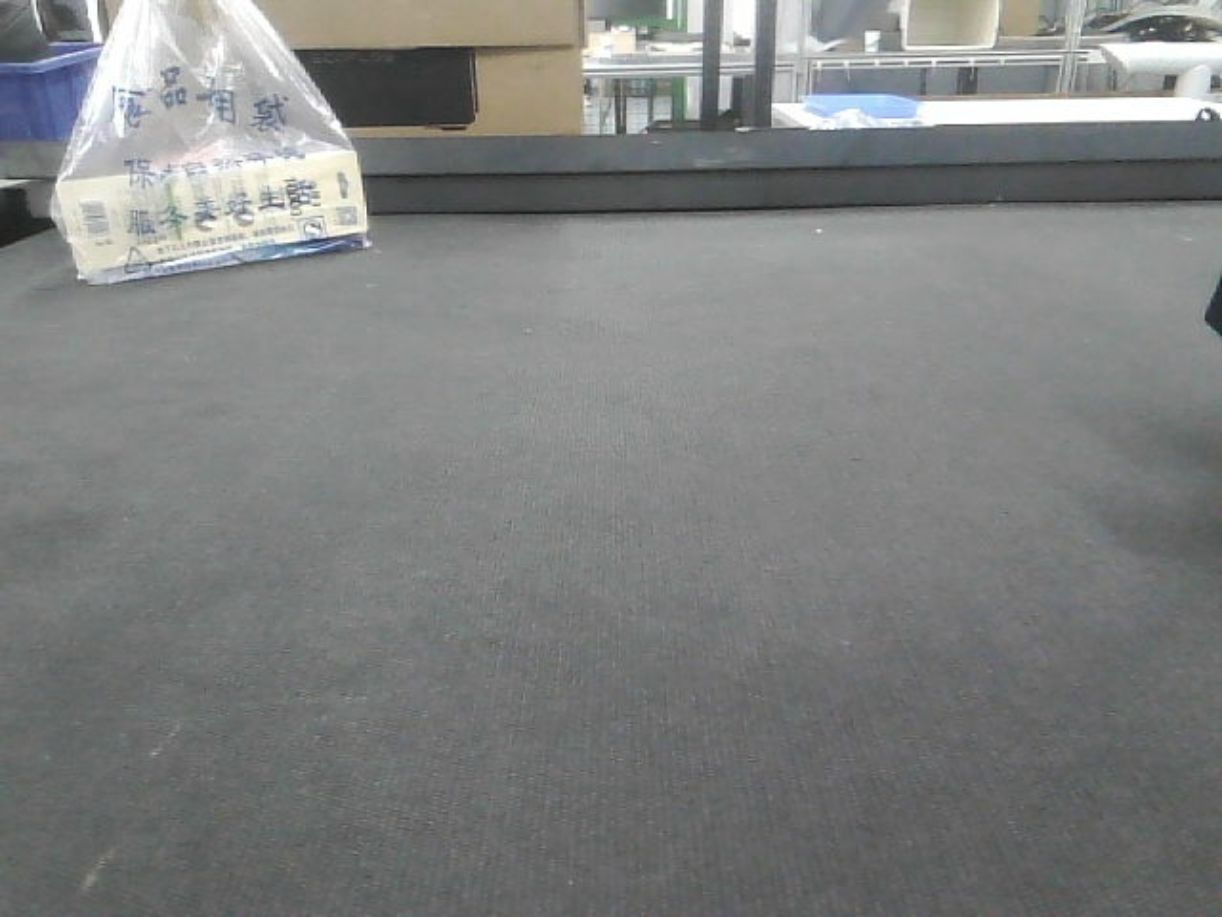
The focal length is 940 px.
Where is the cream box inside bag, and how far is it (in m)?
(207, 214), 0.794 m
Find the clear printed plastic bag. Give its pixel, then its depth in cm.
(170, 165), 76.6 cm
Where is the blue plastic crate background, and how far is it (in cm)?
(39, 102), 167.0 cm
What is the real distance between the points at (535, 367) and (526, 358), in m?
0.016
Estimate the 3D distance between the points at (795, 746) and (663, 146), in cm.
80.9
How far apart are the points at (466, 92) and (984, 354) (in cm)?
66.2
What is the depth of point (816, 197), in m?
0.990
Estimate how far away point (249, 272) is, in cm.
79.3
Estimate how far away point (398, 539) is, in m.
0.378
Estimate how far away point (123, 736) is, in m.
0.274
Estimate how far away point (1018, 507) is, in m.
0.393
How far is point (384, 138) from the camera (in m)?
1.008
